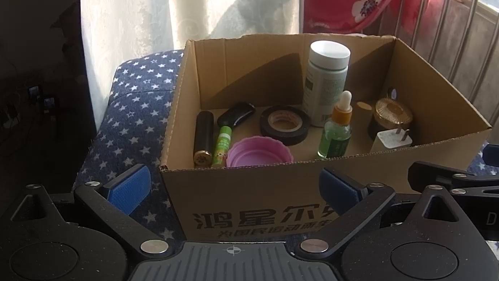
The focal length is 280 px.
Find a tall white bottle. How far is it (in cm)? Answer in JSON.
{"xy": [326, 83], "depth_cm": 30.3}
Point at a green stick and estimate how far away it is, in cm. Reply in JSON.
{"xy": [222, 145], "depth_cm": 30.5}
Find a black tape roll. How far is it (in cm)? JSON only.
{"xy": [284, 125], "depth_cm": 34.4}
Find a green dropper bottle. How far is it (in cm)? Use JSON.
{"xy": [336, 128], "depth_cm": 25.8}
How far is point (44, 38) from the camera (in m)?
1.46
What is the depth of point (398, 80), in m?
0.33
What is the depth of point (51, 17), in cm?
138.7
